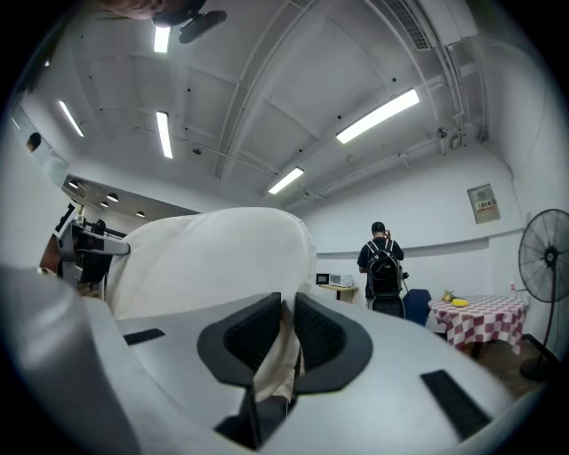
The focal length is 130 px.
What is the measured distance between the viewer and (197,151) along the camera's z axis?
6.614 ft

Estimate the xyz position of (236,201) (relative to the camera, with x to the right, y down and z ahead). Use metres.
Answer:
(-1.562, -0.845, 3.944)

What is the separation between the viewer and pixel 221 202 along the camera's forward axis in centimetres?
368.5

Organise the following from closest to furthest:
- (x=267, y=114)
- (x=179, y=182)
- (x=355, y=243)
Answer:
1. (x=267, y=114)
2. (x=355, y=243)
3. (x=179, y=182)

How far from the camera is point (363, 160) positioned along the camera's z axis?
7.599ft

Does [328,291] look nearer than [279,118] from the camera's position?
No

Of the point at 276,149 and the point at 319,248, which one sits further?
the point at 319,248

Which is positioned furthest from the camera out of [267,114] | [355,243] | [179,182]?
[179,182]

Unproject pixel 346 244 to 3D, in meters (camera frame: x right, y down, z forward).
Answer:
(1.301, 0.360, 2.826)

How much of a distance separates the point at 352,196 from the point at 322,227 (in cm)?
110.9

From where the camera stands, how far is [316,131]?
6.872ft

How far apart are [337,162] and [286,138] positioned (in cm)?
116.8

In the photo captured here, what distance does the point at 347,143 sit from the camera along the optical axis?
212.3 centimetres

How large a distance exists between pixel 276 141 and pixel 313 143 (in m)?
0.74

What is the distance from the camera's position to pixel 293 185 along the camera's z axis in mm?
3729

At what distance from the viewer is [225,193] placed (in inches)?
148.34

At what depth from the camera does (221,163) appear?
3.12 m

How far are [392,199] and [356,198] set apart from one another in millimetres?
798

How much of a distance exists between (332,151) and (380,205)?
1.44 m

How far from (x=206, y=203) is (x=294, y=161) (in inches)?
104.54

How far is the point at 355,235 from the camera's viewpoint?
8.801 feet

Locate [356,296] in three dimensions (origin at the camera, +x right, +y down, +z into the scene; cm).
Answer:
(141.0, 139.8, 242.0)

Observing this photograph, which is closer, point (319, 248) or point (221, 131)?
point (221, 131)
